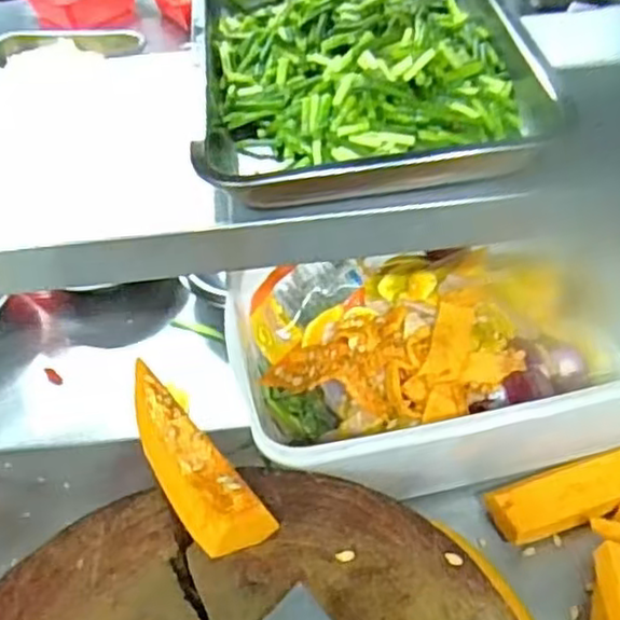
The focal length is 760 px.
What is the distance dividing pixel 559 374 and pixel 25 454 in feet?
1.68

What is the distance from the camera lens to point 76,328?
36.12 inches

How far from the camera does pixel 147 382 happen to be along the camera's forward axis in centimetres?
61.0

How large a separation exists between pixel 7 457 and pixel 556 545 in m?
0.51

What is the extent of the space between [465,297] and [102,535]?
0.38 metres

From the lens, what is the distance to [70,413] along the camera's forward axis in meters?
0.79

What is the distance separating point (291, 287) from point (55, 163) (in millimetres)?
366

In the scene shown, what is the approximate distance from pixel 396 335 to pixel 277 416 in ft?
0.48

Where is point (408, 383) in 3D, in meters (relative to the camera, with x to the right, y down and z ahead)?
(0.084, 0.063, 0.648)

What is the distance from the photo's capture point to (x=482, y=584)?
1.611ft

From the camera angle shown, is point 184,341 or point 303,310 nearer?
point 303,310

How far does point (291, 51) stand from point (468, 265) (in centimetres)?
26.2

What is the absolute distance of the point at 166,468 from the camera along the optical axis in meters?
0.57

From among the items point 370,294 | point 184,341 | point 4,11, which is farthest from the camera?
point 4,11

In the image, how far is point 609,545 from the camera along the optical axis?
542mm

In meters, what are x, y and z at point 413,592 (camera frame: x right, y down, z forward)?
(0.069, 0.188, 0.494)

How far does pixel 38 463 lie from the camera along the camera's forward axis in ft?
2.40

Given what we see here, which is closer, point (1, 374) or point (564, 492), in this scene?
point (564, 492)

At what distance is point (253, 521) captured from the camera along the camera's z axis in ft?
1.67

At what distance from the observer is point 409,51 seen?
57.6 cm

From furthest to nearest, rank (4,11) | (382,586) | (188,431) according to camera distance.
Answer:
(4,11)
(188,431)
(382,586)

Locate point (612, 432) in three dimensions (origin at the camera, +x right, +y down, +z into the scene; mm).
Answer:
(269, 109, 658)

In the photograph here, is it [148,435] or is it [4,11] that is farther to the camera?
[4,11]
